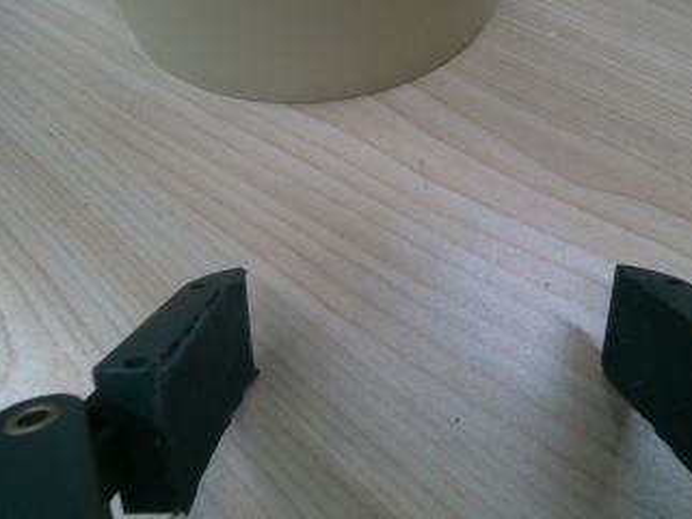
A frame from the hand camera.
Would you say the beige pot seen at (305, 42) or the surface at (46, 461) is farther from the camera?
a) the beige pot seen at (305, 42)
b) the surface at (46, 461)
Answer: a
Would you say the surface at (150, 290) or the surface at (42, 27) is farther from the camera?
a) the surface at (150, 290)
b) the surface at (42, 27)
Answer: b
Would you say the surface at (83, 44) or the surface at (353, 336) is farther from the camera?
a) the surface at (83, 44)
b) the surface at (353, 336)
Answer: a
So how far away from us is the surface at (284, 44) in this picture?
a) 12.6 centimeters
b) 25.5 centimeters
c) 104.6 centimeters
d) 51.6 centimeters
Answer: a
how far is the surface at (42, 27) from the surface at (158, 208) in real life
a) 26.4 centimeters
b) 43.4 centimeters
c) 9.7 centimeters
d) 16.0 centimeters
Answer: c
